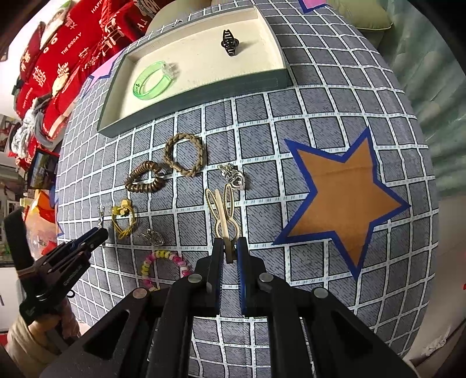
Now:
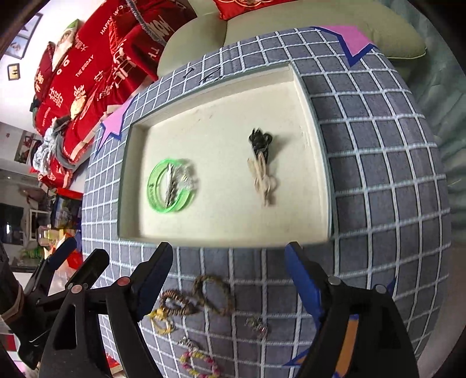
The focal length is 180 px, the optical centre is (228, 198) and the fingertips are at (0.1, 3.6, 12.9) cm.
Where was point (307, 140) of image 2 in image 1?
[265, 40]
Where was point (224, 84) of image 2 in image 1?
[205, 19]
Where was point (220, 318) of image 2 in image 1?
[189, 182]
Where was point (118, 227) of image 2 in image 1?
[99, 123]
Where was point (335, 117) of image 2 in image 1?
[288, 33]
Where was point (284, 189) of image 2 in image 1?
[248, 61]
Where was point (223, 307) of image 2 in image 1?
[193, 164]
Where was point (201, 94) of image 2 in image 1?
[187, 27]
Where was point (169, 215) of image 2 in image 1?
[150, 99]
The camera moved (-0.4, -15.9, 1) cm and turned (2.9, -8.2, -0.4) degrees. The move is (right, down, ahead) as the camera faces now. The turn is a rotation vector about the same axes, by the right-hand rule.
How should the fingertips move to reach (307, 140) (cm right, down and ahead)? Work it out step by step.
In image 1: (265, 40)
Lens distortion: too large to triangulate
Depth ≈ 17.7 cm
Right of the camera ≈ 8.7 cm
Down from the camera ≈ -6.5 cm
Offset = (right, down, depth) − fingertips = (8.7, -6.5, 17.7) − (0.1, 3.6, 12.9) = (8.6, -10.1, 4.8) cm
Between the fingers? no
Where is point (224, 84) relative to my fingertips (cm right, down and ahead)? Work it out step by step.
In image 1: (205, 19)
Lens distortion: too large to triangulate
Depth ≈ 20.6 cm
Right of the camera ≈ -0.5 cm
Down from the camera ≈ -15.4 cm
Offset = (right, down, depth) − fingertips = (-0.5, -15.4, 20.6) − (0.1, 3.6, 12.9) = (-0.6, -19.0, 7.7) cm
Between the fingers? no
